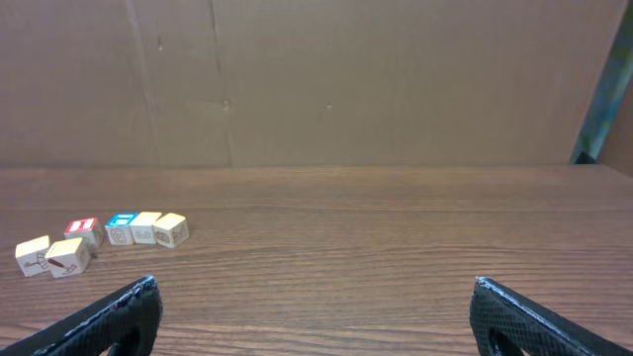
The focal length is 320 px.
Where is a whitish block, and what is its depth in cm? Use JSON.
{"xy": [32, 250], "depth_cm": 36.2}
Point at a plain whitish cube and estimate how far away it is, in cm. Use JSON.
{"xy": [170, 227], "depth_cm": 40.2}
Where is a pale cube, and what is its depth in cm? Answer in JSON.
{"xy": [117, 226], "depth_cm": 40.7}
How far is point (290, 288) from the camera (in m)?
0.346
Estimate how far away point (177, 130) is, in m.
0.616
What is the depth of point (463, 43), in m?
0.528
